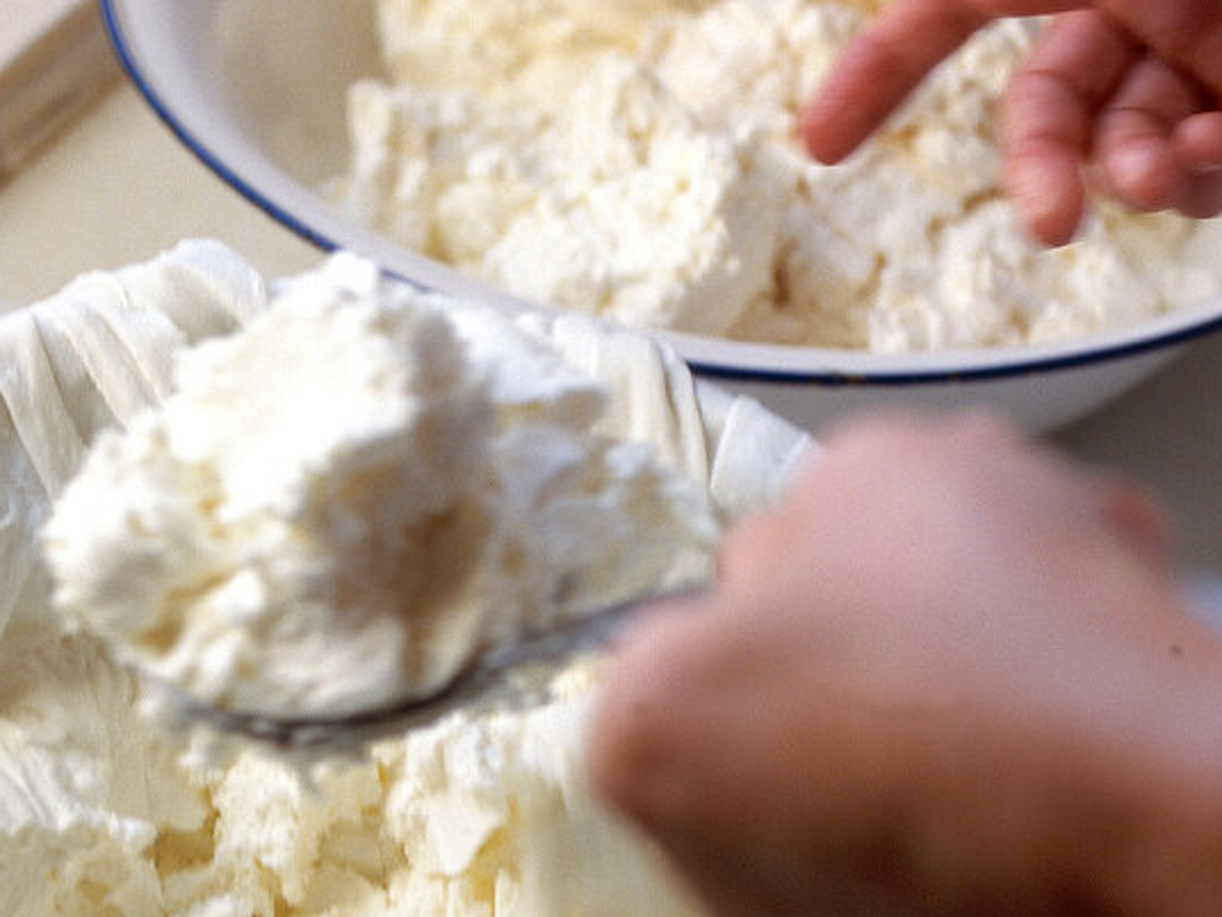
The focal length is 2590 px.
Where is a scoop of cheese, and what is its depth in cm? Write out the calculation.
Location: (361, 505)
Edges: (46, 550), (666, 459)
Size in pixels = √((666 - 46)² + (550 - 459)²) = 627 px
Real size ≈ 9.7 cm
Depth = focal length × real size / size in pixels = 2590 × 9.7 / 627 = 40.1 cm
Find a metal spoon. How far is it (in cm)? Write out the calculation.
Location: (438, 701)
Edges: (183, 721), (701, 589)
Size in pixels = √((701 - 183)² + (721 - 589)²) = 535 px
Real size ≈ 8.1 cm
Depth = focal length × real size / size in pixels = 2590 × 8.1 / 535 = 39.2 cm
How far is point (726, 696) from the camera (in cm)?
31.0
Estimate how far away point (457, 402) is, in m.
0.396
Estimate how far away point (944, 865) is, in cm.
30.4
